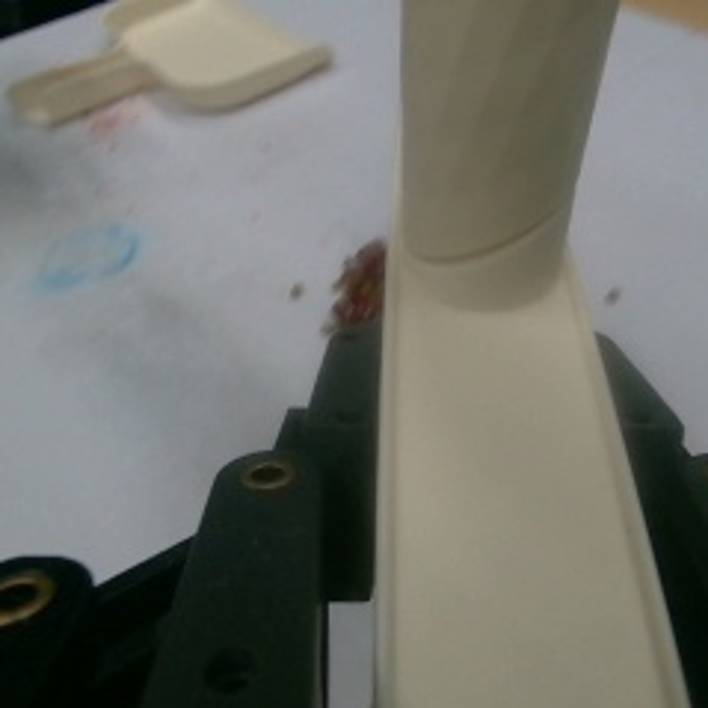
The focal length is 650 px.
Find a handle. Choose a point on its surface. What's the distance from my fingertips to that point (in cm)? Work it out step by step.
Where the fingertips would meet: pixel (464, 392), depth ≈ 11.2 cm
Handle: pixel (72, 90), depth ≈ 40.6 cm
Forward = object depth − fingertip depth = 40.6 − 11.2 = 29.4 cm
Right of the fingertips ≈ -22.5 cm
Down from the fingertips ≈ -17.5 cm
Total distance = √(forward² + right² + down²) = √(29.4² + (-22.5)² + (-17.5)²) = 40.9 cm
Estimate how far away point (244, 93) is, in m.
0.400
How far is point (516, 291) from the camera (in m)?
0.091
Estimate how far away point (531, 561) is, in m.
0.069
